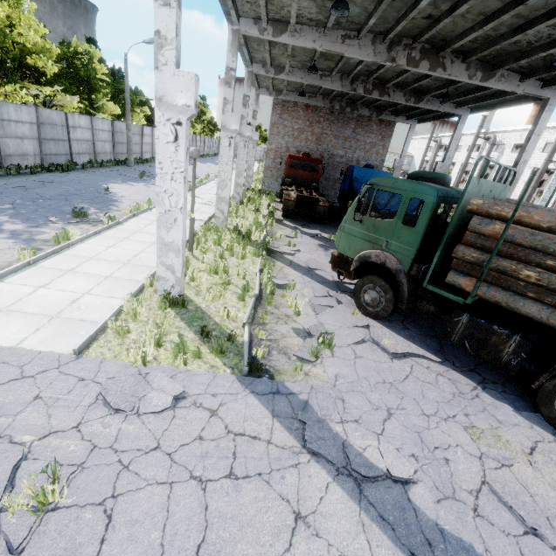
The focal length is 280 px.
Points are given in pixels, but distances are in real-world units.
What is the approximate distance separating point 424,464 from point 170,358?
4.52 metres

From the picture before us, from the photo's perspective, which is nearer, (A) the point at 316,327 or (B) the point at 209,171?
(A) the point at 316,327

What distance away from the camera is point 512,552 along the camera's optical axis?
3.32 m

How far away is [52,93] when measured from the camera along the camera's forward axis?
81.2 ft

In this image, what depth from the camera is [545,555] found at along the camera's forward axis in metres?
3.35

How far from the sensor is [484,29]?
27.6 feet

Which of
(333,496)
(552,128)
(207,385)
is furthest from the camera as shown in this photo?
(552,128)

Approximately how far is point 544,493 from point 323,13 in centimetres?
1345

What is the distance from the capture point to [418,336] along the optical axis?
7.47 metres

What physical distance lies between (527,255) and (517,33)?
317 inches

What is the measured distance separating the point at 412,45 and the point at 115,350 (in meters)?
14.1

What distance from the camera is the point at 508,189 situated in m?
7.39

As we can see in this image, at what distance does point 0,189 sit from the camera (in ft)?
43.3

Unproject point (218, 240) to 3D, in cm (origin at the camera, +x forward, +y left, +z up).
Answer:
(1158, 247, 153)

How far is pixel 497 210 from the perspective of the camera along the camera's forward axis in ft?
16.9

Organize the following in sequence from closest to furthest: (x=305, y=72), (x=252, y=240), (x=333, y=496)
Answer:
(x=333, y=496), (x=252, y=240), (x=305, y=72)

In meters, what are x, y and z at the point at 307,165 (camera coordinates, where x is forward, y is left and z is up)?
(25.20, -2.65, 10.11)

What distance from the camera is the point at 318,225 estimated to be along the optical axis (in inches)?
697

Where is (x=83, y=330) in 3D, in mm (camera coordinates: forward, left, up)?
(5549, 3846, -1031)

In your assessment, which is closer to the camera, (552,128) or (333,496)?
(333,496)

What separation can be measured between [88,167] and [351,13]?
21.9 m

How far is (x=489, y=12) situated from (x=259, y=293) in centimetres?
1056

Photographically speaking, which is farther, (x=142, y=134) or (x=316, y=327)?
(x=142, y=134)
